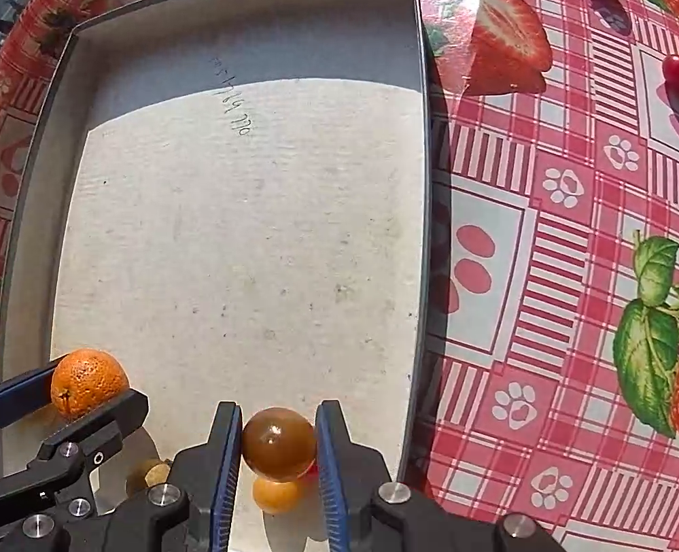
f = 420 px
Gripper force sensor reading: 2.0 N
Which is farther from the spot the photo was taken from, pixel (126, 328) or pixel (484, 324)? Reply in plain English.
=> In terms of distance to the camera, between pixel (126, 328) and pixel (484, 324) the larger belongs to pixel (126, 328).
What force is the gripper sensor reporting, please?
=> It reports 2.0 N.
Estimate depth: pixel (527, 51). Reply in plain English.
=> Pixel (527, 51) lies at roughly 177mm from the camera.
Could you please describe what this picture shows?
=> Black and blue gripper jaws hold a shiny brown ball over a shallow, light-coloured box containing a few small items, on a red and white patterned cloth, while another gripper at the left holds an orange.
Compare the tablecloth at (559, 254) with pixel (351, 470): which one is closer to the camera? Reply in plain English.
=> Of pixel (351, 470) and the tablecloth at (559, 254), the one nearer the lens is pixel (351, 470).
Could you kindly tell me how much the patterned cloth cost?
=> Sorry, I can't tell from a photo.
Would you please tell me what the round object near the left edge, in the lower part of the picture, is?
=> It appears to be an orange.
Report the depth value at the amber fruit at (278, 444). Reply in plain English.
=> The camera sees the amber fruit at (278, 444) at a depth of 107mm.
